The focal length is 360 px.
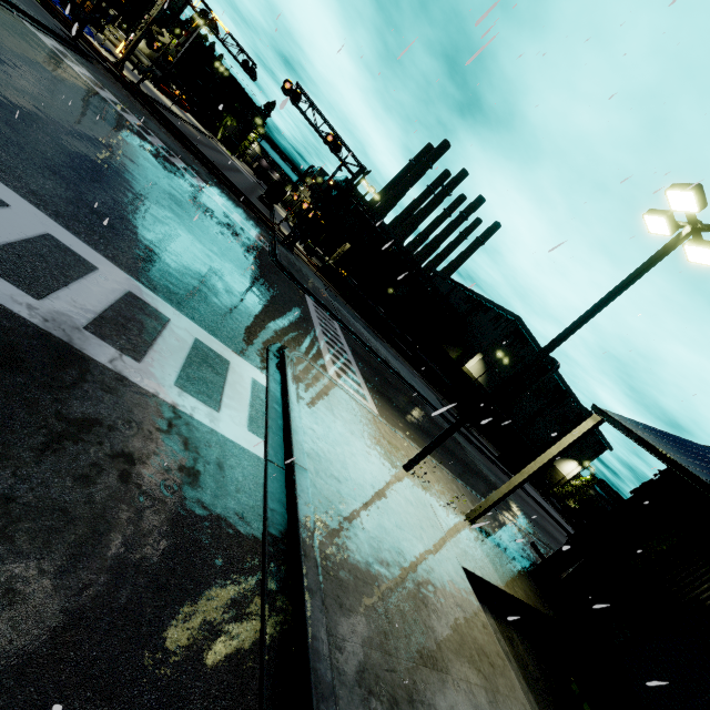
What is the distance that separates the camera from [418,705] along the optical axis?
13.9 feet

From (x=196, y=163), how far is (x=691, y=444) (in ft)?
106

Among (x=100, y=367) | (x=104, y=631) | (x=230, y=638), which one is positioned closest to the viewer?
(x=104, y=631)

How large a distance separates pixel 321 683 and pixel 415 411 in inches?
723

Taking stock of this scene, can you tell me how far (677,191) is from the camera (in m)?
8.38

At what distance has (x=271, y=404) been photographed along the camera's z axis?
291 inches

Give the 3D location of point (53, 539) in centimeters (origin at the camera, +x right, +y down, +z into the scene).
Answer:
(-245, 150, 288)

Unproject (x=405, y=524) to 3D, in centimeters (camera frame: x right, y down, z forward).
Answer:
(110, 367, 771)

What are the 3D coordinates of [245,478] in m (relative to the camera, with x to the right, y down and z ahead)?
(-1.61, 1.82, 5.21)

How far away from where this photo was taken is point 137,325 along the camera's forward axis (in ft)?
19.3

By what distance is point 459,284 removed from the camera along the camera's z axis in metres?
69.1

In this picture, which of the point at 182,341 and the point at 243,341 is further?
the point at 243,341

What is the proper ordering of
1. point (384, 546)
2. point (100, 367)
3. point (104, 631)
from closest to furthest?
1. point (104, 631)
2. point (100, 367)
3. point (384, 546)

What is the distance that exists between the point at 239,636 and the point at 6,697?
70.4 inches

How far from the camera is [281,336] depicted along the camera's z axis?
1155cm

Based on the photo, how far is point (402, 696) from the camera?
13.6ft

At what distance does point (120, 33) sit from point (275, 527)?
221ft

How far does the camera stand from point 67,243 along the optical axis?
6.06 m

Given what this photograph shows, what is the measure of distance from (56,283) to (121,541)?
3.96 meters

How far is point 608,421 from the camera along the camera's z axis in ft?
34.3

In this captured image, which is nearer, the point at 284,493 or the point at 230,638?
the point at 230,638

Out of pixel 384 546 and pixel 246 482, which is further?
pixel 384 546

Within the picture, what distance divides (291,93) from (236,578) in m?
29.6
